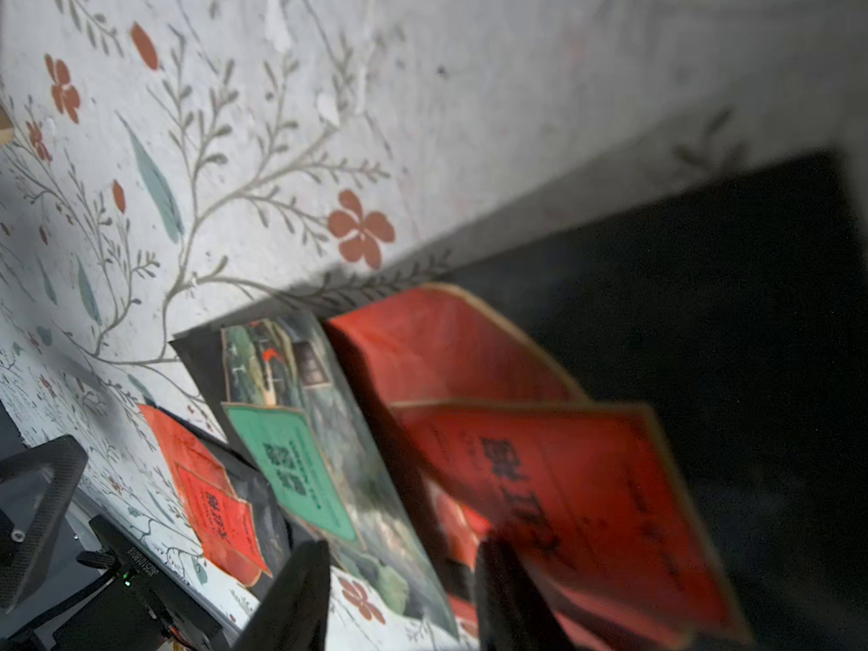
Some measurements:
1. Lateral shift needed to align the end effector with the orange-red packet at (546, 472)? Reply in plain English.
Something like 2.4 cm to the right.
